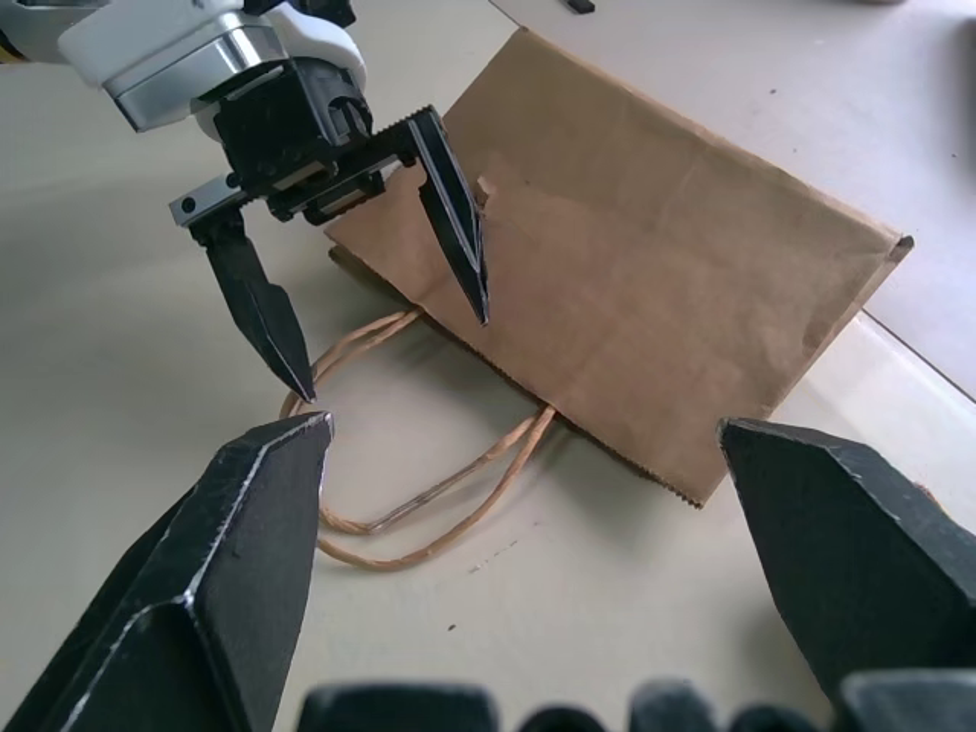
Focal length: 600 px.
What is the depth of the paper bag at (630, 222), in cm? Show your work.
Physical span ≈ 13.5 cm
Endpoints: (512, 380), (702, 128)
Span in pixels = sqrt((702 - 512)^2 + (380 - 128)^2) = 316 px
Depth = focal length * physical span / span in pixels = 600 * 13.5 / 316 = 25.6 cm
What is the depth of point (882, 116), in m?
0.351
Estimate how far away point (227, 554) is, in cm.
6.4
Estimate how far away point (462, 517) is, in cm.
21.4
